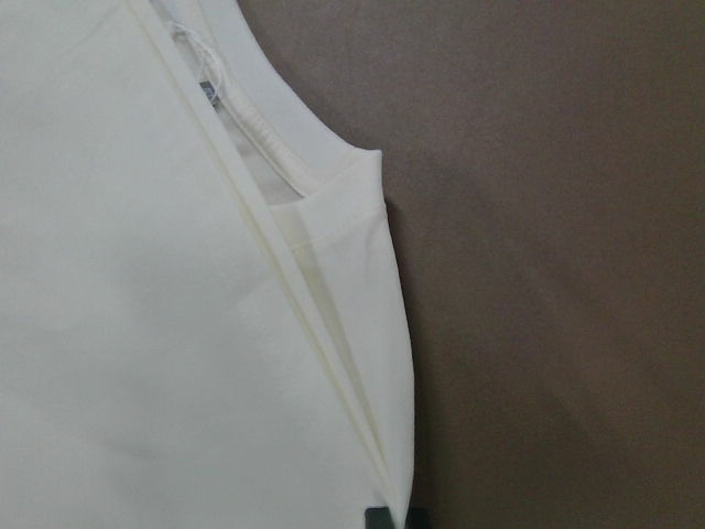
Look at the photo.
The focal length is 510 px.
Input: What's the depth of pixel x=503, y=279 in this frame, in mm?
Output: 198 millimeters
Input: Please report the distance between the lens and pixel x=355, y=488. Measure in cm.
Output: 19.1 centimeters
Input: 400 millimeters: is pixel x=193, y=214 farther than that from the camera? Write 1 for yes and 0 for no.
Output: 0
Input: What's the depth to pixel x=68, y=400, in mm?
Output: 225 millimeters
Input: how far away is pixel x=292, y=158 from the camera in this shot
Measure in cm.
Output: 22.0 centimeters
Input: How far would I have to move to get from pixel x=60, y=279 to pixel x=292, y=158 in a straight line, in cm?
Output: 12.3 centimeters
